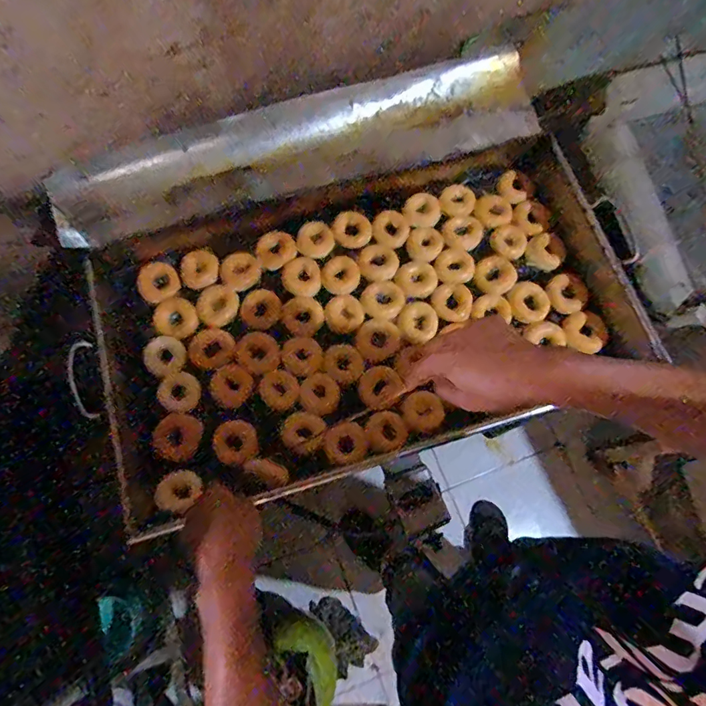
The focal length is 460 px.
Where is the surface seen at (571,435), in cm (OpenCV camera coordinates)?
(27.6, 10.4, 57.9)

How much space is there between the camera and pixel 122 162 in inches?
29.10

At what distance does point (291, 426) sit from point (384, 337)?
0.722 ft

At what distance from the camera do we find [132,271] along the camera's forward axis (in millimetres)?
789

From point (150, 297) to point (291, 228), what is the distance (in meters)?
0.28

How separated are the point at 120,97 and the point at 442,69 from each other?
0.53 metres

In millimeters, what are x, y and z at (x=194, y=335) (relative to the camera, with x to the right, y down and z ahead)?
(-276, -30, 804)

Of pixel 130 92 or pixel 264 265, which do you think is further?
pixel 264 265

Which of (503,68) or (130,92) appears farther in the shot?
(503,68)

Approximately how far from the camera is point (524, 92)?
0.80 meters

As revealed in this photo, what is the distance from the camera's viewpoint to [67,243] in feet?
2.41

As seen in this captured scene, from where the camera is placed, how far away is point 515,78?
0.80m

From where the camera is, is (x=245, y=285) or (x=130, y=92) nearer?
(x=130, y=92)

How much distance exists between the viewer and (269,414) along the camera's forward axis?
2.506 feet

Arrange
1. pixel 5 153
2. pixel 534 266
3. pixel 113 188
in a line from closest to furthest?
pixel 5 153 < pixel 113 188 < pixel 534 266

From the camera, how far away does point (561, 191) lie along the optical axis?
2.690ft

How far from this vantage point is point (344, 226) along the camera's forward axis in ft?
2.84

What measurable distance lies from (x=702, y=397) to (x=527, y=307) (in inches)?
14.46

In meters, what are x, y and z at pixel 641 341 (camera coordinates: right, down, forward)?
(0.467, -0.018, 0.745)

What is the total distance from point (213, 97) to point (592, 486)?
2.533ft

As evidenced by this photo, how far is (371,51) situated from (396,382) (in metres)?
0.54

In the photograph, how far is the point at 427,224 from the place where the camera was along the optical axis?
87.6 cm

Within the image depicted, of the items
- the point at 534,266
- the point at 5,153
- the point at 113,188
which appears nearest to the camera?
the point at 5,153
